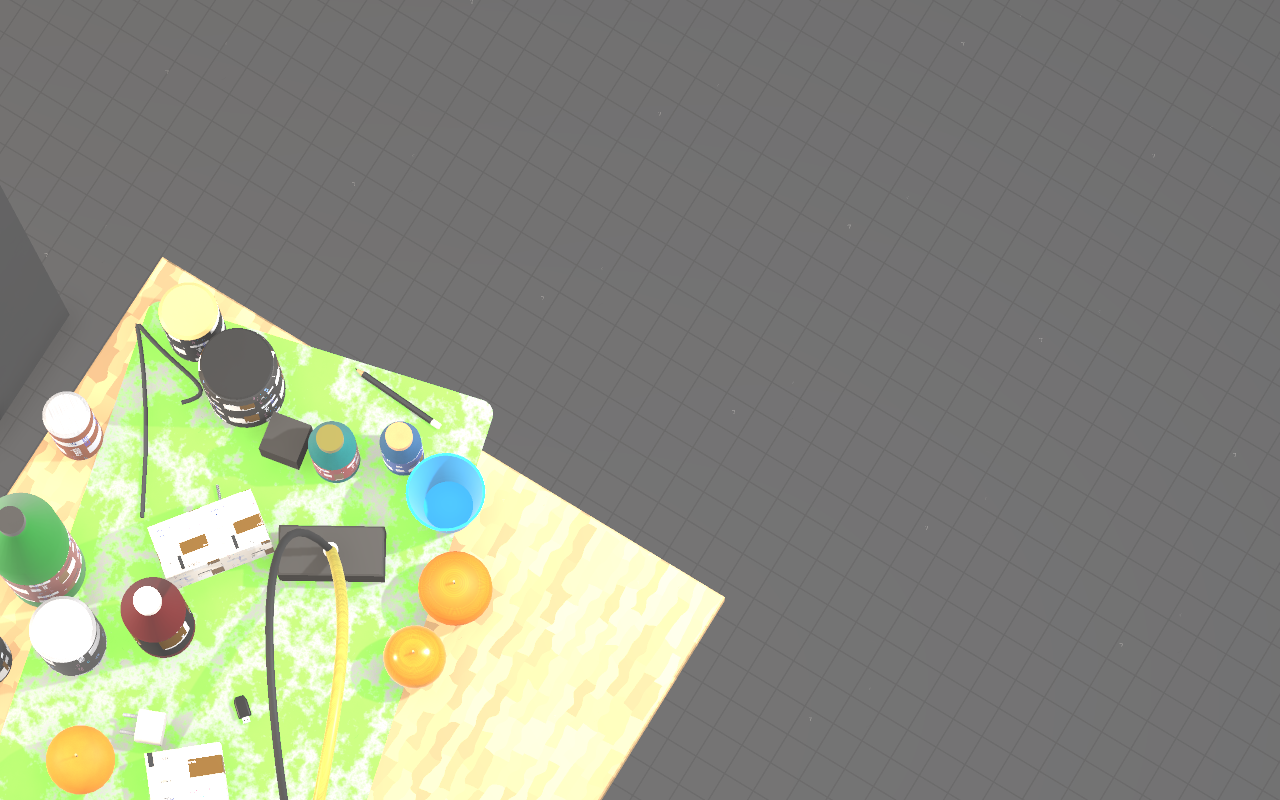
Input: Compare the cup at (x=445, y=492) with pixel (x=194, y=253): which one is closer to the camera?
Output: the cup at (x=445, y=492)
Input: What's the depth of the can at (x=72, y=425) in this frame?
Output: roughly 4.95 m
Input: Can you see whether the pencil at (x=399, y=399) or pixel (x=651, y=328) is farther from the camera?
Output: pixel (x=651, y=328)
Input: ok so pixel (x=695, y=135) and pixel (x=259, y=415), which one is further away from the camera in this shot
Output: pixel (x=695, y=135)
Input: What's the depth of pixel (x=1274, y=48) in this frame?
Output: roughly 6.16 m
